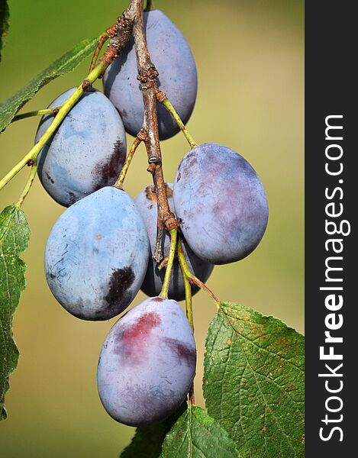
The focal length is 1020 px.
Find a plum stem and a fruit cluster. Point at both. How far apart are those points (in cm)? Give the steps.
Plum stem: at (169, 263), depth ≈ 32.3 cm
Fruit cluster: at (128, 227), depth ≈ 32.1 cm
Gap in the image plane ≈ 1.7 cm
Depth gap = 32.3 - 32.1 = 0.2 cm
Total distance = √(gap in the image plane² + depth gap²) = √(1.7² + 0.2²) = 1.7 cm
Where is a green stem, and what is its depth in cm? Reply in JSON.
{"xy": [188, 312], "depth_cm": 33.1}
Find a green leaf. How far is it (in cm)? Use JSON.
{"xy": [198, 438], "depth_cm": 32.6}
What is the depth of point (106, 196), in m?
0.327
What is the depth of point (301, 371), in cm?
34.1
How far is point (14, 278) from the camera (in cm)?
32.5
